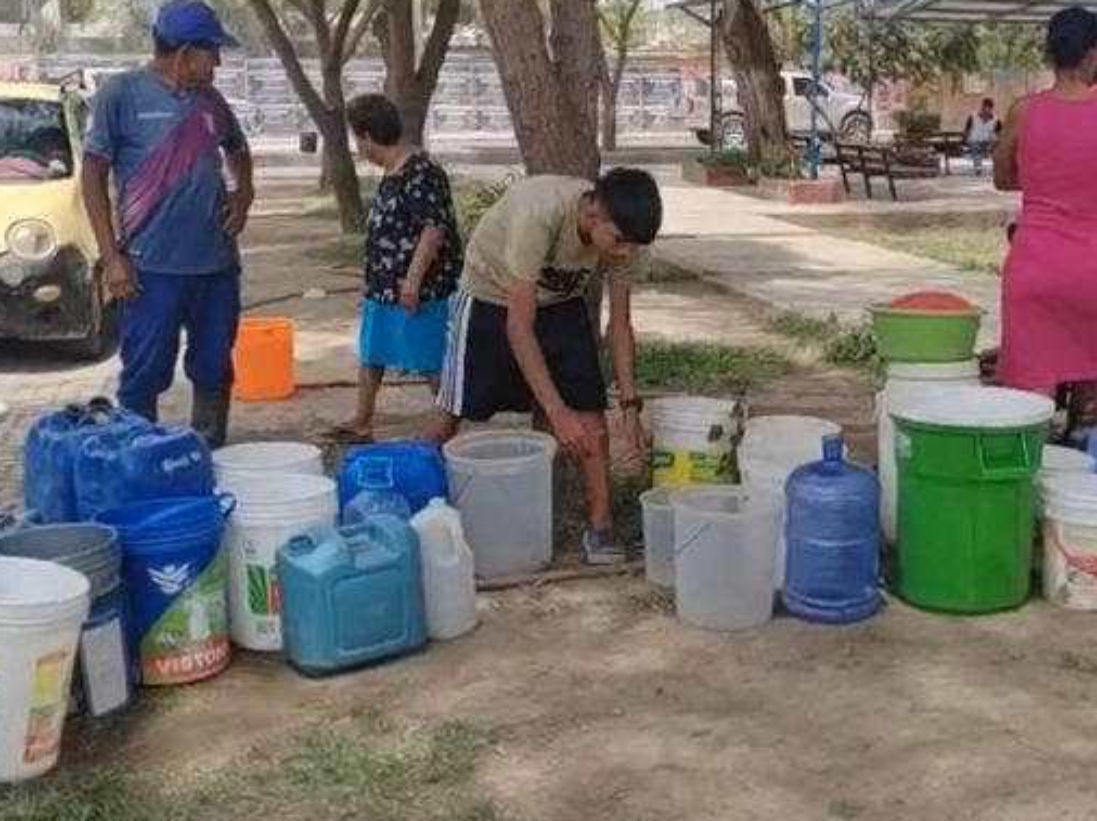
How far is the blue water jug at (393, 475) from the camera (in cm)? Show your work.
Endpoints: (336, 478), (447, 478)
Physical size ≈ 33.0 cm
Size in the image = 447 − 336 = 111 px
Focal length ≈ 1710 px
Distance = focal length × physical size ÷ size in the image = 1710 × 33.0 ÷ 111 = 508.4 cm
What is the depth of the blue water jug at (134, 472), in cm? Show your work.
Endpoints: (72, 481), (211, 450)
Physical size ≈ 38.2 cm
Size in the image = √((211 − 72)² + (481 − 450)²) = 142 px
Distance = focal length × physical size ÷ size in the image = 1710 × 38.2 ÷ 142 = 460.0 cm
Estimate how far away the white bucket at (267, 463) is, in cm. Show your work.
Endpoints: (213, 466), (323, 453)
Physical size ≈ 32.9 cm
Size in the image = √((323 − 213)² + (466 − 453)²) = 111 px
Distance = focal length × physical size ÷ size in the image = 1710 × 32.9 ÷ 111 = 506.8 cm
